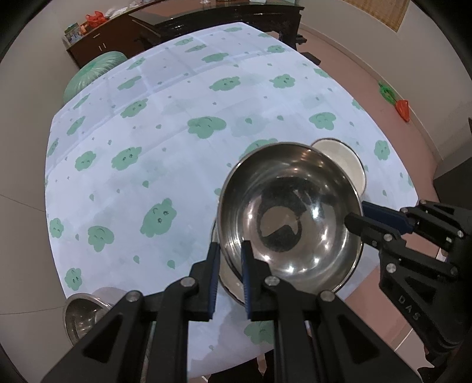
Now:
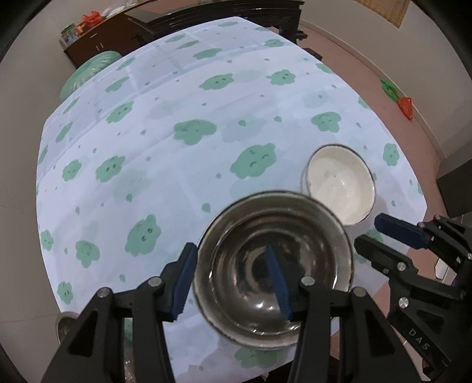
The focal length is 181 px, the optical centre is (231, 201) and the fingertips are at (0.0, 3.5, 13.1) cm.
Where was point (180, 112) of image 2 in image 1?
[193, 110]
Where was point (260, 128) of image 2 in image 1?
[264, 125]
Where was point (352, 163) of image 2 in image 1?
[345, 155]
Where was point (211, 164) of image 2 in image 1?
[222, 155]
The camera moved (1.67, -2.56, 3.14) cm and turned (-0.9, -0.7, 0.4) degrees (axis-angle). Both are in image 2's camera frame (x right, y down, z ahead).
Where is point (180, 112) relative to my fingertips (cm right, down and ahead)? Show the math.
Same point in image 1: (193, 110)
Lens distortion: too large to triangulate
Depth ≈ 26.8 cm
Right of the camera ≈ -8.4 cm
Down from the camera ≈ -14.9 cm
From the fingertips = (right, down, depth) - fingertips = (-8.4, -14.9, 26.8) - (0.0, 3.5, 13.1) = (-8.4, -18.4, 13.7) cm
Between the fingers? no
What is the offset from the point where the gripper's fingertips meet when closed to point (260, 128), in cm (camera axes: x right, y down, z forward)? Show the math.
Same point in image 1: (264, 125)
Lens distortion: small
Without the rotation = (264, 125) rotated by (0.9, 0.7, -0.4) degrees = (266, 121)
Disparity in y = 121 - 128 = -7 px, too small to triangulate
Depth ≈ 25.5 cm
Right of the camera ≈ 4.5 cm
Down from the camera ≈ -11.2 cm
From the fingertips = (right, down, depth) - fingertips = (4.5, -11.2, 25.5) - (0.0, 3.5, 13.1) = (4.5, -14.7, 12.4) cm
Between the fingers? no
